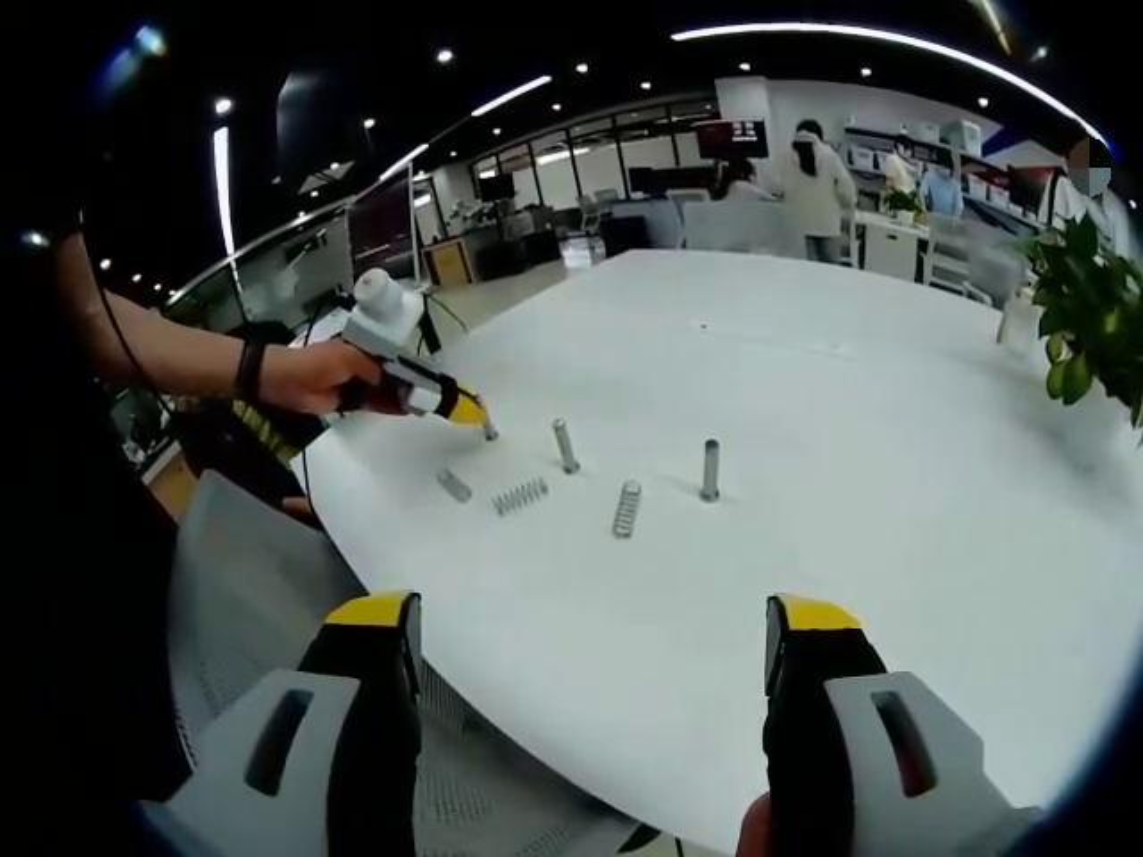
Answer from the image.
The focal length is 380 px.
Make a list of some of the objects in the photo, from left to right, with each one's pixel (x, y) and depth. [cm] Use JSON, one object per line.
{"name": "black monitor", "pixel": [502, 186], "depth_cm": 449.4}
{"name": "metal spring", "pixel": [518, 497], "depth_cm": 35.5}
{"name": "metal bolt", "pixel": [570, 465], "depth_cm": 36.4}
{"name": "metal spring", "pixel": [631, 491], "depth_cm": 33.1}
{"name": "black monitor", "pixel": [647, 181], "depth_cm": 445.9}
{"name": "black monitor", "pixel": [695, 177], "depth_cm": 425.8}
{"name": "metal bolt", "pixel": [711, 456], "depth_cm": 28.0}
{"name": "black monitor", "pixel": [724, 140], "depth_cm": 234.1}

